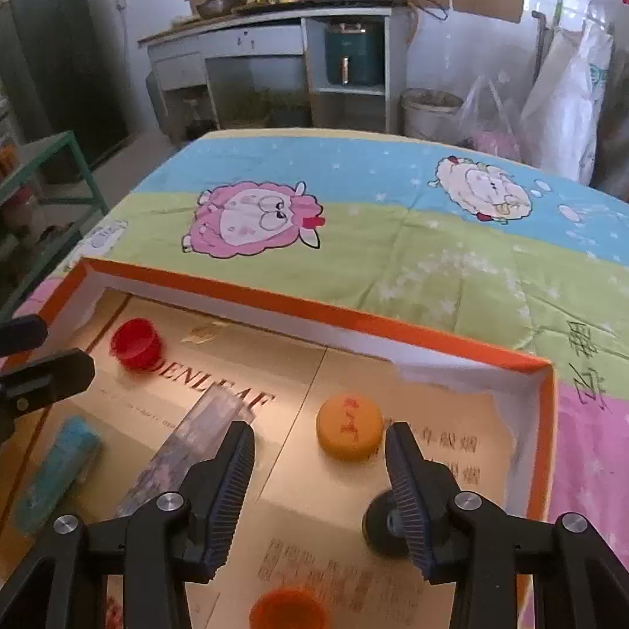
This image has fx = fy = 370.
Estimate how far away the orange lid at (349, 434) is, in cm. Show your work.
Actual span ~ 3.0 cm
Endpoints: (349, 393), (349, 460)
Apparent span = 460 - 393 = 67 px
Distance from the camera = focal length * actual span / apparent span = 370 * 3.0 / 67 = 16.6 cm
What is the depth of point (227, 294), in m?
0.190
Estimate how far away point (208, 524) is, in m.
0.071
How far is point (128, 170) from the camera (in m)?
1.834
